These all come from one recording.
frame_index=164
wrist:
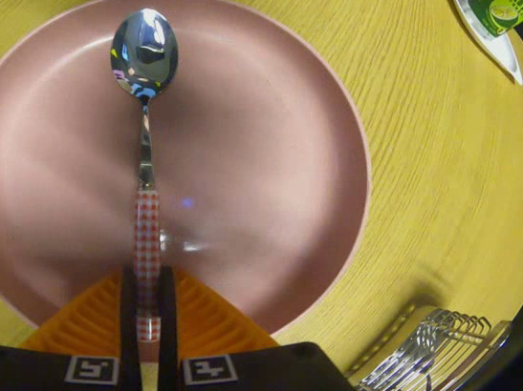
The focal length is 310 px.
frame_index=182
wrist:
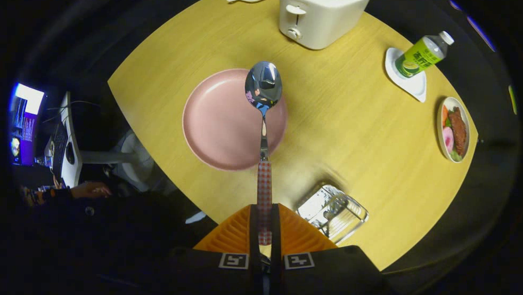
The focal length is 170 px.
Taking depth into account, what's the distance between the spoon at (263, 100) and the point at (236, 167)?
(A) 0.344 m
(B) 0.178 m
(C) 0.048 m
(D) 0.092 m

B

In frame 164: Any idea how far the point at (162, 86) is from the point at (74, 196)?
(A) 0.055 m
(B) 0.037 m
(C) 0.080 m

C

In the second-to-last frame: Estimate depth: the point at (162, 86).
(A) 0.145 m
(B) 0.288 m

A

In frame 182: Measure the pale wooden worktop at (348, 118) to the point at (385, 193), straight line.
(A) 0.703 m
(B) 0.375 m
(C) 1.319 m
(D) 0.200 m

D

